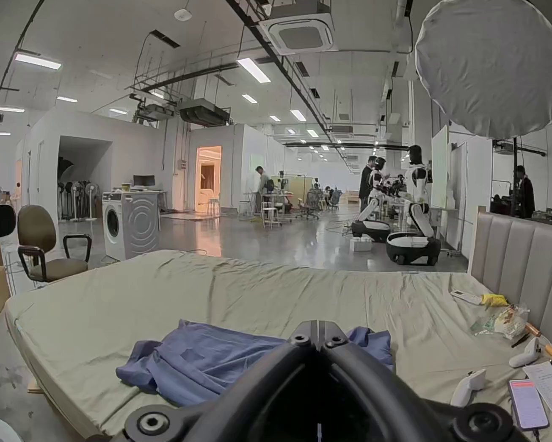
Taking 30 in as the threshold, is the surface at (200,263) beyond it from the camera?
Yep

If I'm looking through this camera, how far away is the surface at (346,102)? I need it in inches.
290.9 in

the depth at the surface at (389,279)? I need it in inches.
41.5 in

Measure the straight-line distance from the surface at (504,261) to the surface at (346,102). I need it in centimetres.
809.0 cm

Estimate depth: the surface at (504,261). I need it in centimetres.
66.3 cm

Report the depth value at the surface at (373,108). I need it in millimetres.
7048 mm

